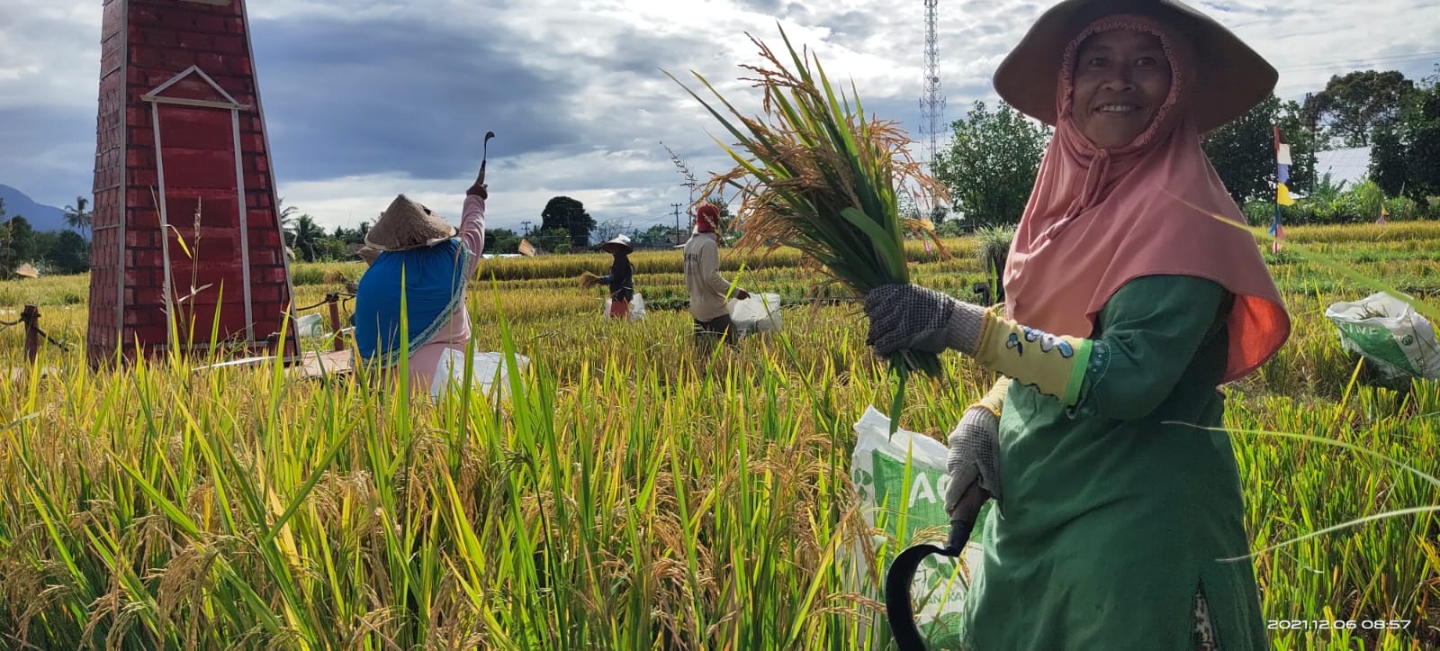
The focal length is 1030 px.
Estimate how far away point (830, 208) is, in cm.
169.6
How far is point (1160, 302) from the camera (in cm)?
157.4
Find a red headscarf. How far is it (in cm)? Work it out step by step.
Position in the image: (1138, 221)
Edge pixels: (1060, 67), (1236, 376)
Size in the image = √((1236 - 1060)² + (376 - 67)²) = 356 px
Real size ≈ 58.6 cm
Distance = focal length × real size / size in the image = 1030 × 58.6 / 356 = 169.5 cm
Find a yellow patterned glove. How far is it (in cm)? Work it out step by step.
Position in the image: (1034, 356)
Edge pixels: (981, 334), (1084, 377)
Size in the image = √((1084 - 981)² + (377 - 334)²) = 112 px
Real size ≈ 17.3 cm
Distance = focal length × real size / size in the image = 1030 × 17.3 / 112 = 159.1 cm
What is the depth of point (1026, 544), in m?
1.79
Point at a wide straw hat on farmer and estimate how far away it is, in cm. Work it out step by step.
Position in the image: (408, 226)
Edge pixels: (366, 233), (454, 226)
Size in the image = √((454 - 366)² + (233 - 226)²) = 88 px
Real size ≈ 33.3 cm
Distance = focal length × real size / size in the image = 1030 × 33.3 / 88 = 389.8 cm
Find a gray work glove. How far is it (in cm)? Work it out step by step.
Position in the image: (921, 321)
Edge pixels: (866, 314), (979, 327)
Size in the image = √((979 - 866)² + (327 - 314)²) = 114 px
Real size ≈ 18.1 cm
Distance = focal length × real size / size in the image = 1030 × 18.1 / 114 = 163.5 cm
